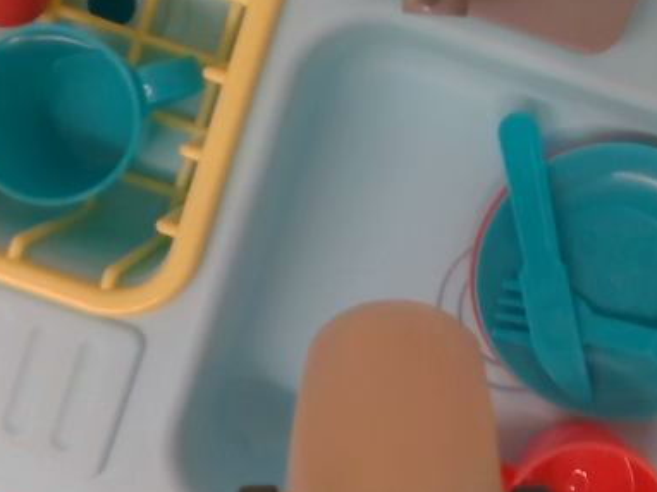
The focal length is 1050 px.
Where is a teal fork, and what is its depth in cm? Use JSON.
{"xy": [539, 258], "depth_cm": 37.4}
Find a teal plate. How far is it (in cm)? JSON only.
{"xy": [649, 258], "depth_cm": 37.9}
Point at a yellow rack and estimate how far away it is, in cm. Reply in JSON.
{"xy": [210, 138], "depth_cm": 32.3}
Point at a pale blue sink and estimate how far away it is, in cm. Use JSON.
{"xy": [339, 138], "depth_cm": 38.7}
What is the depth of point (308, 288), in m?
0.395
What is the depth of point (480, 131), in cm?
38.6
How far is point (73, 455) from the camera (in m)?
0.343
